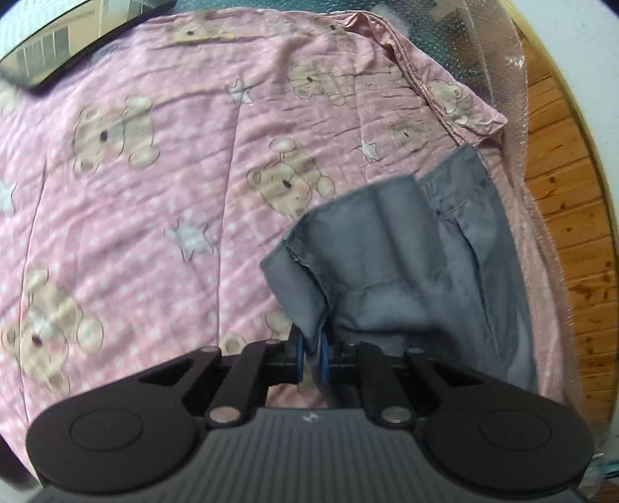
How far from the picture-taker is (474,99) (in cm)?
36.3

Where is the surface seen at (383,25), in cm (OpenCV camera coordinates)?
(9.4, -31.0, 27.3)

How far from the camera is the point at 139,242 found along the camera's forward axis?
0.131m

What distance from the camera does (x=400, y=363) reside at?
0.089 m

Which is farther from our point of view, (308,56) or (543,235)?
(543,235)

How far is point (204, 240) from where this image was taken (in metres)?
0.152

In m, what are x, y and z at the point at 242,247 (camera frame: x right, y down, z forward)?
(-0.039, -0.010, 0.163)

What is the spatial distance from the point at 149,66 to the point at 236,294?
0.562ft

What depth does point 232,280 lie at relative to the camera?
0.156 metres

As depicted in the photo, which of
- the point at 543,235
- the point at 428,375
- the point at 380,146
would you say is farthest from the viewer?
the point at 543,235

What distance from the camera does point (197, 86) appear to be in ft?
0.530

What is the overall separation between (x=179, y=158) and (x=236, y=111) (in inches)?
2.23

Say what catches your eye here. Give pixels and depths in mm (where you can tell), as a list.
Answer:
- grey garment (406, 263)
- pink bear-print bedspread (154, 193): 139 mm

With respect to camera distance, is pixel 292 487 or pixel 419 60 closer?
pixel 292 487

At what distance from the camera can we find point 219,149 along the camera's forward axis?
0.165 meters

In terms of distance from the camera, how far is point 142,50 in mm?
141

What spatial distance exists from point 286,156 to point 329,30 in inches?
8.15

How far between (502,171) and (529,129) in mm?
111
